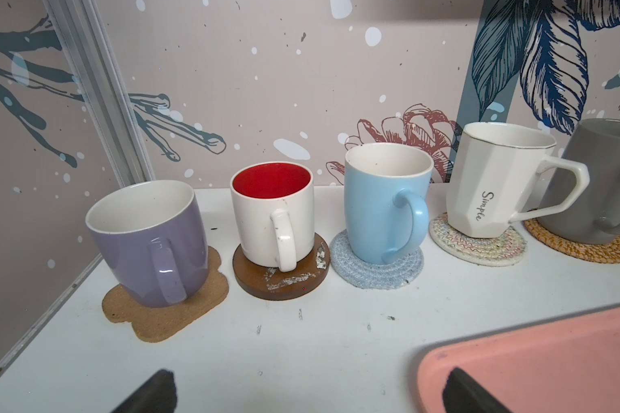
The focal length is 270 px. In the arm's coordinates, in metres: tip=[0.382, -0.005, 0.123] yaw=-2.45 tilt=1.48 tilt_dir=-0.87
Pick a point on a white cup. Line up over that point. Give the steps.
White cup: at (501, 162)
Where the gripper would land: below the image
Gap right in the image ≈ 0.192 m
Gap up in the image ≈ 0.202 m
Image right, in the arm's axes = (cos(yaw), sin(yaw)) = (cos(-2.45), sin(-2.45)) = (-0.770, -0.638)
Image up, in the arm's axes = (-sin(yaw), cos(yaw)) = (0.638, -0.770)
Move = gap right × image right + gap up × image up = 0.192 × (-0.770, -0.638) + 0.202 × (0.638, -0.770) = (-0.019, -0.278) m
Target = tip + move = (0.382, -0.005) + (-0.019, -0.278) = (0.363, -0.283) m
Distance to move = √((-0.019)² + (-0.278)²) = 0.279 m
Lined up before the move (within 0.02 m)? 0.279 ≥ 0.02, so no
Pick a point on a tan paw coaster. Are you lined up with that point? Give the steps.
Tan paw coaster: at (155, 322)
Where the gripper would land: below the image
Gap right in the image ≈ -0.138 m
Gap up in the image ≈ 0.116 m
Image right, in the arm's axes = (cos(yaw), sin(yaw)) = (cos(-2.45), sin(-2.45)) = (-0.770, -0.638)
Image up, in the arm's axes = (-sin(yaw), cos(yaw)) = (0.638, -0.770)
Move = gap right × image right + gap up × image up = -0.138 × (-0.770, -0.638) + 0.116 × (0.638, -0.770) = (0.180, -0.001) m
Target = tip + move = (0.382, -0.005) + (0.180, -0.001) = (0.562, -0.006) m
Distance to move = √(0.180² + (-0.001)²) = 0.180 m
Lined up (within 0.02 m)? 0.180 ≥ 0.02, so no
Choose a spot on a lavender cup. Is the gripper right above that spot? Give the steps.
Lavender cup: at (144, 212)
Where the gripper would land: below the image
Gap right in the image ≈ -0.161 m
Gap up in the image ≈ 0.189 m
Image right, in the arm's axes = (cos(yaw), sin(yaw)) = (cos(-2.45), sin(-2.45)) = (-0.770, -0.638)
Image up, in the arm's axes = (-sin(yaw), cos(yaw)) = (0.638, -0.770)
Move = gap right × image right + gap up × image up = -0.161 × (-0.770, -0.638) + 0.189 × (0.638, -0.770) = (0.245, -0.043) m
Target = tip + move = (0.382, -0.005) + (0.245, -0.043) = (0.627, -0.048) m
Distance to move = √(0.245² + (-0.043)²) = 0.249 m
Lined up (within 0.02 m)? 0.249 ≥ 0.02, so no
